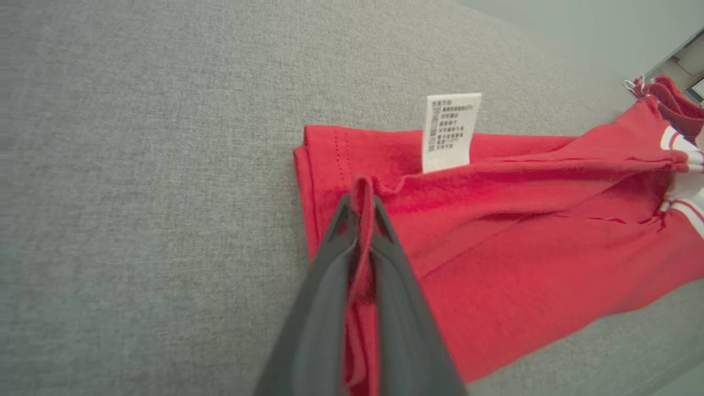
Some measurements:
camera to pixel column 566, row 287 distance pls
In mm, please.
Around 144 millimetres.
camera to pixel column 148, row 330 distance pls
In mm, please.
Around 89 millimetres.
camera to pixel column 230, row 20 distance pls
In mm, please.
Around 173 millimetres.
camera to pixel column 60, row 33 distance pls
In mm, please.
Around 131 millimetres.
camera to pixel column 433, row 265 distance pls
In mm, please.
Around 123 millimetres.
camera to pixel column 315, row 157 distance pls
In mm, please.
Around 120 millimetres.
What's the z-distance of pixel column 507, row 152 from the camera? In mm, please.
Around 174 millimetres.
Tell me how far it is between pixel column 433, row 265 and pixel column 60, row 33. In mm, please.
Around 226 millimetres.
